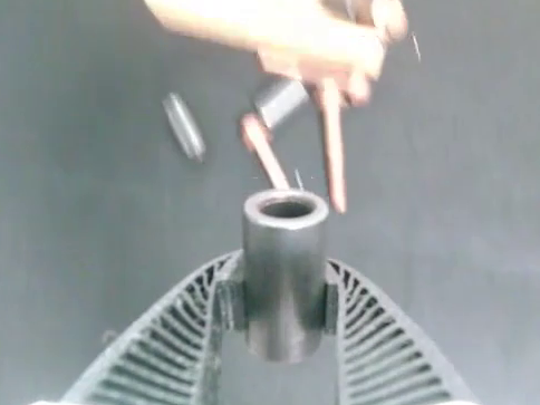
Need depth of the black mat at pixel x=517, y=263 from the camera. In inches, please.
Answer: About 11.8 inches from the camera.
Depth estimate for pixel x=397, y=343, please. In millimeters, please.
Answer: Around 96 millimeters.
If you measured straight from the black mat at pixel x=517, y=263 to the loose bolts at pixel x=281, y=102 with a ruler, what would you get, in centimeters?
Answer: Roughly 17.7 centimeters in a straight line.
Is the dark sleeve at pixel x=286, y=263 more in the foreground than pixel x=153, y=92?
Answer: yes
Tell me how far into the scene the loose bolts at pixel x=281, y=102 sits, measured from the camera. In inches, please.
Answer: Approximately 12.6 inches.
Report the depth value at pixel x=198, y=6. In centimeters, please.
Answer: Around 30.9 centimeters.
